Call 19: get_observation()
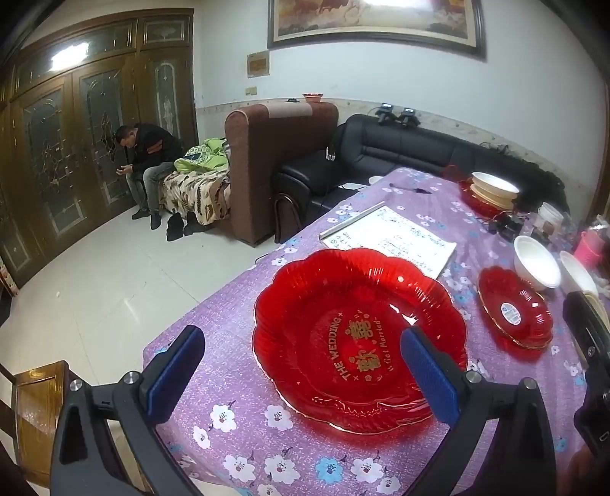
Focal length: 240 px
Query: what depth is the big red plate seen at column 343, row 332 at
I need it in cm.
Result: 23.1 centimetres.
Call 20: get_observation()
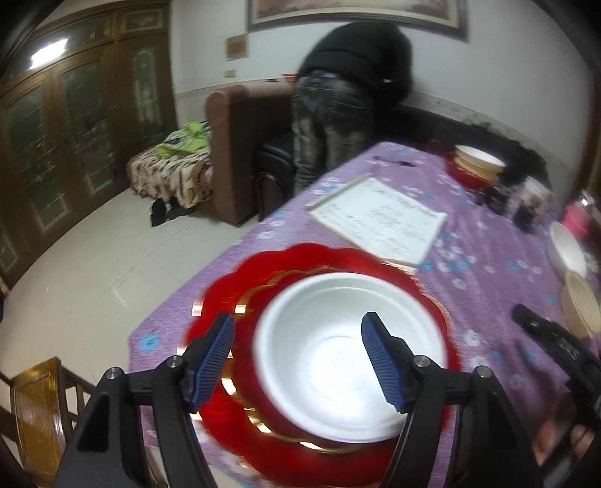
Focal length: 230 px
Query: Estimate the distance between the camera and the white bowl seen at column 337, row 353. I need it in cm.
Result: 17.1 centimetres.
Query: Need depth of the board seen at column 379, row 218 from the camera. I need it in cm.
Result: 32.9 centimetres.
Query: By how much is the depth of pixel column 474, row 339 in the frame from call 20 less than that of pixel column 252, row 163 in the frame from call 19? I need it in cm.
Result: 104.4 centimetres.
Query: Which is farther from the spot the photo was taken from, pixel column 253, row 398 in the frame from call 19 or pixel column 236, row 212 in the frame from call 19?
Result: Pixel column 236, row 212 in the frame from call 19.
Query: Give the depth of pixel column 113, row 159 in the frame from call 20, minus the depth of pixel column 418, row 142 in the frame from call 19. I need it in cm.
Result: 60.5 centimetres.
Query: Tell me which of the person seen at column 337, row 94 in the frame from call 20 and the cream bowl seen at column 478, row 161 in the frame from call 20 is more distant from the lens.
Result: The person.
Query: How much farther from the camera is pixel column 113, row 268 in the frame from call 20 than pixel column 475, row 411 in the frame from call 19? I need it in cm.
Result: 120.1 centimetres.
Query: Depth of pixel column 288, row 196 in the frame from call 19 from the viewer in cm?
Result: 138.9 centimetres.
